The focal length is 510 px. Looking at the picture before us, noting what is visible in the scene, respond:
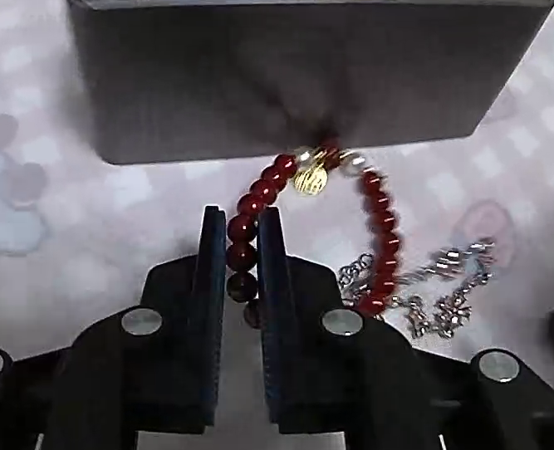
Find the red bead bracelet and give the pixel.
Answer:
[376,216]

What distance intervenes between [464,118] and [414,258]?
0.180 ft

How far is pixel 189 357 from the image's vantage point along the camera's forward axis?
0.08 m

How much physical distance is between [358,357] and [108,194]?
105 mm

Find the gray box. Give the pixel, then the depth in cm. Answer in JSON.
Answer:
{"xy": [297, 76], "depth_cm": 13.5}

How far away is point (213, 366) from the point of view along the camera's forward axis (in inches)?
3.17

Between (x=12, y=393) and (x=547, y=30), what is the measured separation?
27.2 centimetres

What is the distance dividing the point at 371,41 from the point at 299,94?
27 millimetres

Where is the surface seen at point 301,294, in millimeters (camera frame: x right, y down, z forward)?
(5, 13, 95)

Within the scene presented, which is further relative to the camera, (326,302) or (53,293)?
(53,293)

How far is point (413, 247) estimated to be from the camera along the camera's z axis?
0.536 feet

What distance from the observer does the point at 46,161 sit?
156 millimetres

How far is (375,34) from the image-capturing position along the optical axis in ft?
0.41

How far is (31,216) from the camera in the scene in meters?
0.15

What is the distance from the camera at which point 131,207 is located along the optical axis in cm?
15.5

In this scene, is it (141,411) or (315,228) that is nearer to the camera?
(141,411)

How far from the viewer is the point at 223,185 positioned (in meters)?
0.16

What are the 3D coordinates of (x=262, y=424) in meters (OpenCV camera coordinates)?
(-0.003, 0.056, 0.133)

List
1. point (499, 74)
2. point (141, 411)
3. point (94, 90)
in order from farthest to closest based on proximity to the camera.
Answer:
1. point (499, 74)
2. point (94, 90)
3. point (141, 411)
